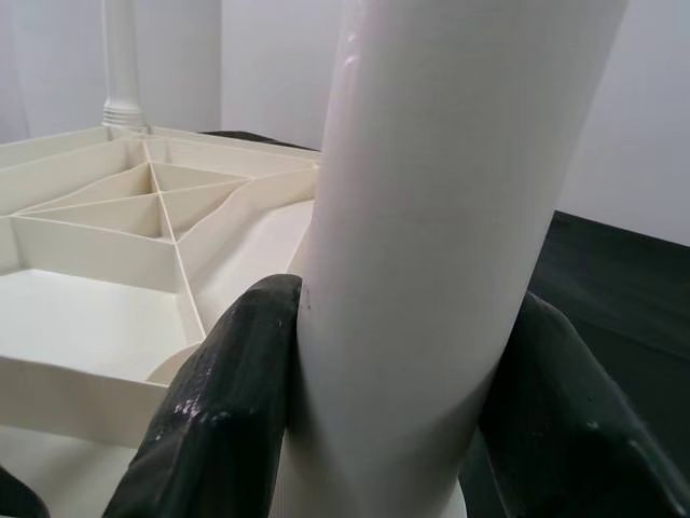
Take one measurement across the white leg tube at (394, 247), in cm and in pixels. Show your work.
True size ≈ 3.2 cm
Edges: (311, 233), (530, 272)
Size in pixels = √((530 - 311)² + (272 - 233)²) = 222 px
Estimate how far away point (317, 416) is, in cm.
6.8
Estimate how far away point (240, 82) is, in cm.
84.4
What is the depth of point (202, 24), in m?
0.828
